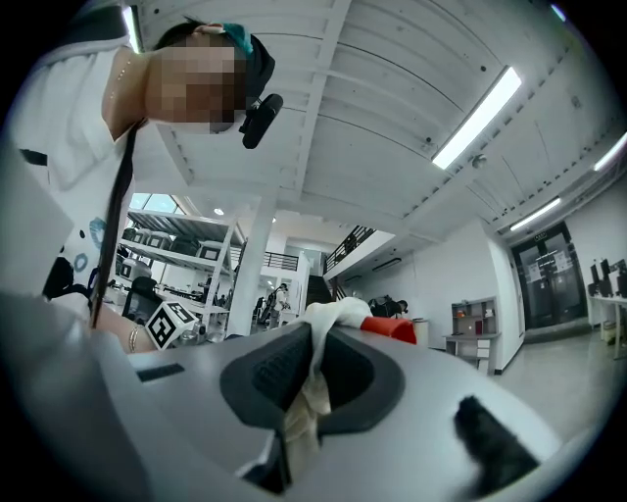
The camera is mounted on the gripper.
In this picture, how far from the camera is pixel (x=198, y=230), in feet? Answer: 5.1 feet.
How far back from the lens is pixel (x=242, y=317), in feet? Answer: 4.8 feet.
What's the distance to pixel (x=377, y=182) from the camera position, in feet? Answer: 6.4 feet.
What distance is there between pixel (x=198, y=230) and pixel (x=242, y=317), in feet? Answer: 3.9 feet.
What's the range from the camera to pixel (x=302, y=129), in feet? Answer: 4.5 feet.
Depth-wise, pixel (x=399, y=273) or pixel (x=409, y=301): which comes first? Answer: Pixel (x=409, y=301).
